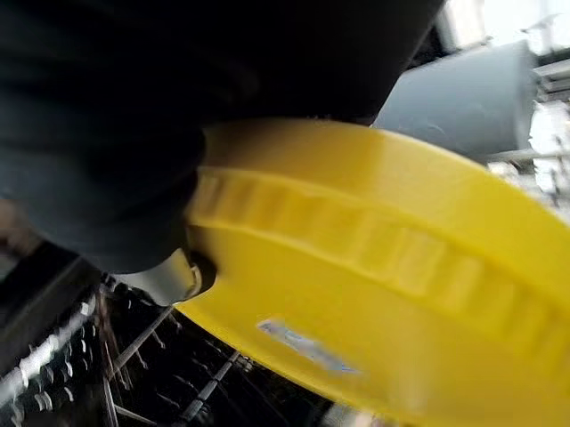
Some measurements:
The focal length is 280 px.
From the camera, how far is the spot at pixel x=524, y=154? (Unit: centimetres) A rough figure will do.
20 centimetres

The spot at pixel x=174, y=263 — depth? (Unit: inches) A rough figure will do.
3 inches

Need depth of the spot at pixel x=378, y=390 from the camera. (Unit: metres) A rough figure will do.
0.14 metres

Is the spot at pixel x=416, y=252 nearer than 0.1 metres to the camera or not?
yes

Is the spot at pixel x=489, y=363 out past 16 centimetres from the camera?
no

